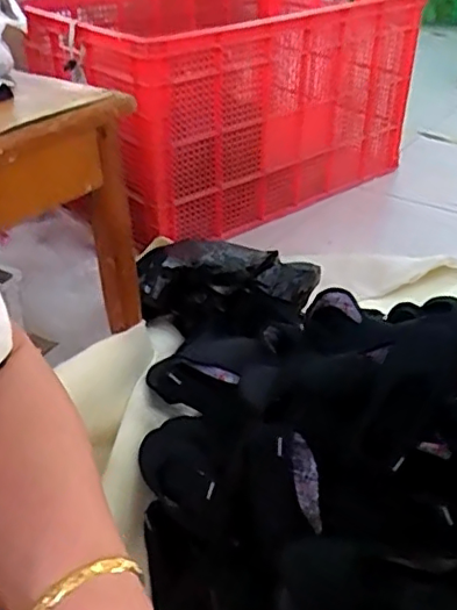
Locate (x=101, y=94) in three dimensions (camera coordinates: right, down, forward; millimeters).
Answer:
(-173, -286, 927)

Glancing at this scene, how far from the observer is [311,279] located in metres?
1.329

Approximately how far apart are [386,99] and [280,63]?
53.5cm

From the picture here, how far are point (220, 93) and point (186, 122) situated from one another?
111mm

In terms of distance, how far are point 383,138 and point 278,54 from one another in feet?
1.874

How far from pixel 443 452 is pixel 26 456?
0.633m

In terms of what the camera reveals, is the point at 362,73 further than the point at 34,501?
Yes

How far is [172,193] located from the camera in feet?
5.332

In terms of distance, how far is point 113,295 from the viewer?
106.3 cm

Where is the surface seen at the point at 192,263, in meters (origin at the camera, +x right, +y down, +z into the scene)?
(-0.068, -0.079, 1.271)

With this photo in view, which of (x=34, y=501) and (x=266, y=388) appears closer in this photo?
(x=34, y=501)

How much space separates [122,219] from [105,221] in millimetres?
27

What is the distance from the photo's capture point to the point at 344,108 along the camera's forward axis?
2.105m

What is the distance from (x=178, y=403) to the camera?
1.116 m

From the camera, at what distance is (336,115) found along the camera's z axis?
6.944 ft

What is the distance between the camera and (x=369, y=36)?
2001 millimetres

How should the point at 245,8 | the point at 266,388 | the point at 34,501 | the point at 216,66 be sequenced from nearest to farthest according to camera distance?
the point at 34,501 → the point at 266,388 → the point at 216,66 → the point at 245,8

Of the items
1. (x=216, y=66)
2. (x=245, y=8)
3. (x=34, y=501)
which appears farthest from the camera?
(x=245, y=8)

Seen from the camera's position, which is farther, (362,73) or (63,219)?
(362,73)

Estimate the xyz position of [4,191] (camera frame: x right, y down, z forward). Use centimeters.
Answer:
(-26.6, -13.5, 79.9)

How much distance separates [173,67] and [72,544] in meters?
1.416

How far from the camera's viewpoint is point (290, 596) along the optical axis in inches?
27.60

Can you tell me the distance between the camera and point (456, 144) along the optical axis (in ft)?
7.946
